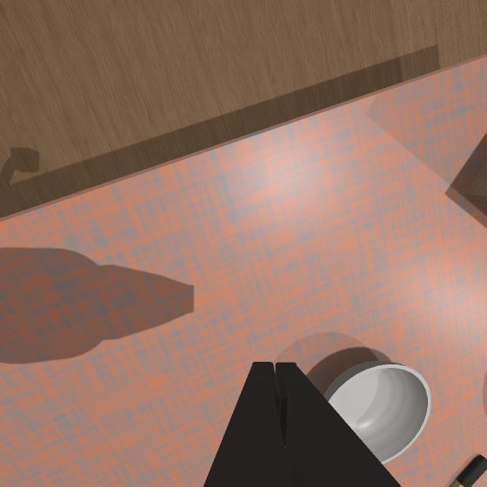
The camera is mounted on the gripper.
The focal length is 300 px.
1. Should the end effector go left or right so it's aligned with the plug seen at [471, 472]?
To grasp the plug seen at [471, 472], the jaws have to slide right.
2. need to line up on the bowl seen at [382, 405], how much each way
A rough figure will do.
Getting the TCP in line with the bowl seen at [382, 405] takes 108 mm to the right and 109 mm down.
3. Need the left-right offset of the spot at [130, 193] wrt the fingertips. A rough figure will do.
The left-right offset of the spot at [130, 193] with respect to the end effector is 81 mm to the left.
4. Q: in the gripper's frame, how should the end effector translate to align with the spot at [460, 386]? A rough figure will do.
Before approaching the spot at [460, 386], the arm must first move 190 mm to the right and 105 mm down.
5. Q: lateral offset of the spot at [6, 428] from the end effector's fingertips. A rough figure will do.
For the fingers to line up with the spot at [6, 428], the hand should shift 173 mm to the left.
